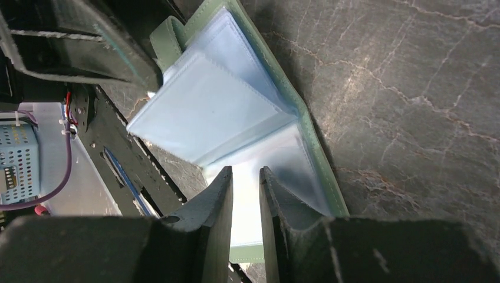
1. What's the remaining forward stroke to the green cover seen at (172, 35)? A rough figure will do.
7 centimeters
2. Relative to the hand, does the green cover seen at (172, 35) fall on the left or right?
left
